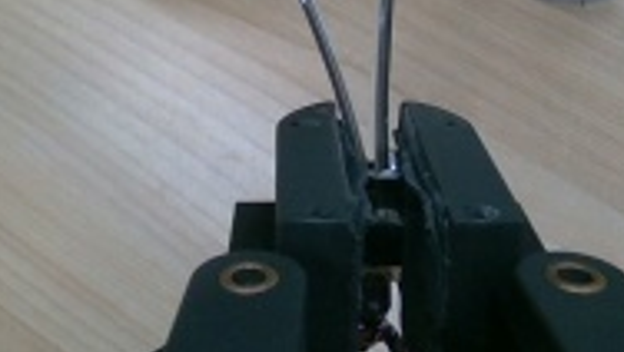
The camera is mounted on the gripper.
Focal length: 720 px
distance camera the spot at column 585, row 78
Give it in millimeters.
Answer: Approximately 223 mm.
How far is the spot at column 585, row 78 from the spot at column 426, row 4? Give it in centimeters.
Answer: Looks like 5.5 cm.
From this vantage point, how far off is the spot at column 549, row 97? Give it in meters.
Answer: Roughly 0.220 m from the viewpoint.
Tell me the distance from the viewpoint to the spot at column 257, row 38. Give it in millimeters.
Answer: About 229 mm from the camera.
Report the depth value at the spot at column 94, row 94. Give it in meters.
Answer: It's 0.222 m away.
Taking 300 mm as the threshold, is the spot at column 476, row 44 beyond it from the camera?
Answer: no
